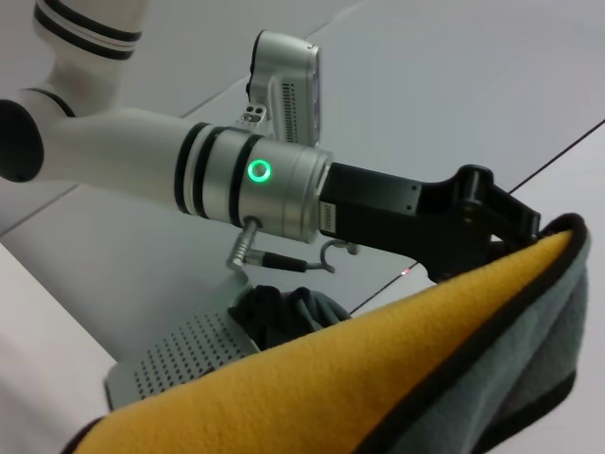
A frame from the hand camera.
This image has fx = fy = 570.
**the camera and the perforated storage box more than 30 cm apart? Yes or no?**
Yes.

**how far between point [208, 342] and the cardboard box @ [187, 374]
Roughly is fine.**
Not in view.

